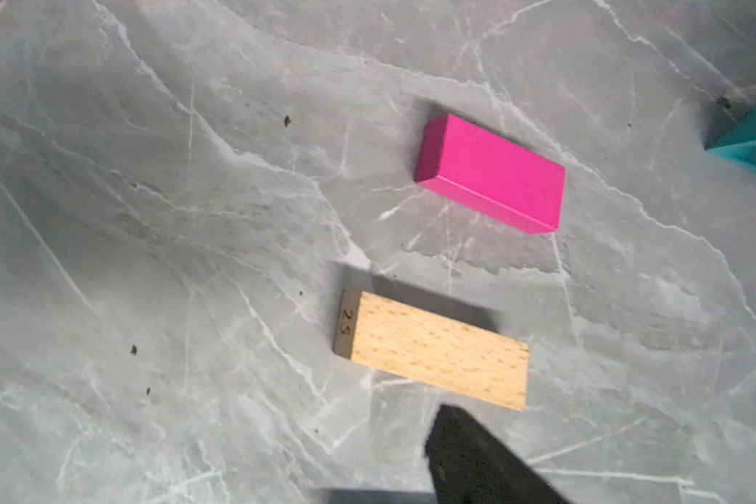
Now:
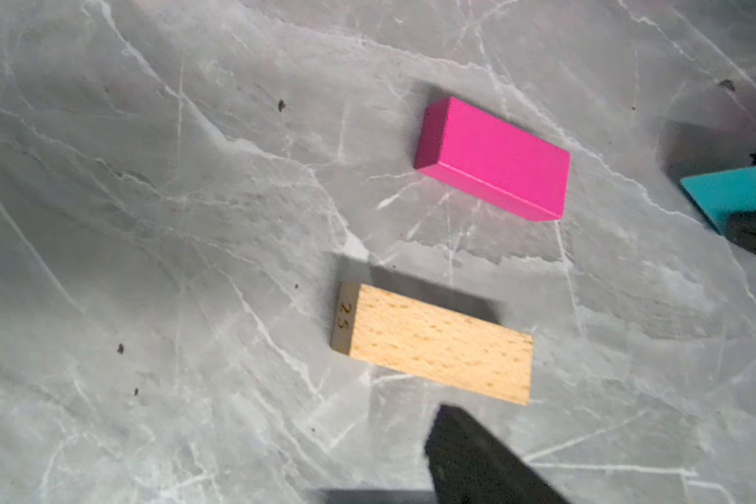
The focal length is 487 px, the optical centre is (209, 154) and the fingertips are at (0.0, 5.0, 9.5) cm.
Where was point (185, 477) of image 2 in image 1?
[194, 473]
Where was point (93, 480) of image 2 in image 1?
[106, 474]
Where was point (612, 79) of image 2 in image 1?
[608, 97]
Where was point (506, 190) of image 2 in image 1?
[503, 203]
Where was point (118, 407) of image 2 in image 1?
[131, 406]
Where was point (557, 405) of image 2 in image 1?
[554, 412]
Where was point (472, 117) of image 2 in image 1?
[469, 132]
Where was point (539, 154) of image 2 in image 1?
[535, 168]
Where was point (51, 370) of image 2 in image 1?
[69, 369]
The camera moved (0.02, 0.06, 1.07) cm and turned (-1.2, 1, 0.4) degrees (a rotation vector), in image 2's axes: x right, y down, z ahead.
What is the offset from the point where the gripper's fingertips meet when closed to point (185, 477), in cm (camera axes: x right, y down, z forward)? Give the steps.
In image 1: (194, 473)
Lens distortion: small
Without the rotation = (194, 473) rotated by (1.2, -1, -0.4) degrees = (188, 459)
Disparity in y = 459 − 477 = -18 px
Pixels from centre = 459 − 154 = 305 px
Depth = (focal length × move down − pixels from centre × move ahead) ÷ disparity = (487 × 0.06 − 305 × 1.07) ÷ (-18) = (29.22 − 326.35) ÷ (-18) = -297.13 ÷ (-18) = 16.5 cm
Right of the camera ≈ -0.8 cm
Down from the camera ≈ 10.3 cm
Offset = (right, down, depth) − fingertips = (-0.8, 10.3, 16.5) − (0.0, 5.0, 9.5) = (-0.8, 5.3, 7.0) cm
Would the fingertips close on that exact spot? no
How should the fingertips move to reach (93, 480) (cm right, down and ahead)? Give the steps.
In image 1: (106, 474)
Lens distortion: small
Without the rotation = (106, 474) rotated by (1.2, -1, -0.4) degrees = (101, 461)
Disparity in y = 461 − 480 = -19 px
Pixels from centre = 461 − 154 = 307 px
Depth = (focal length × move down − pixels from centre × move ahead) ÷ disparity = (487 × 0.06 − 307 × 1.07) ÷ (-19) = (29.22 − 328.49) ÷ (-19) = -299.27 ÷ (-19) = 15.8 cm
Right of the camera ≈ -3.7 cm
Down from the camera ≈ 9.9 cm
Offset = (right, down, depth) − fingertips = (-3.7, 9.9, 15.8) − (0.0, 5.0, 9.5) = (-3.7, 4.9, 6.3) cm
Would the fingertips close on that exact spot? no
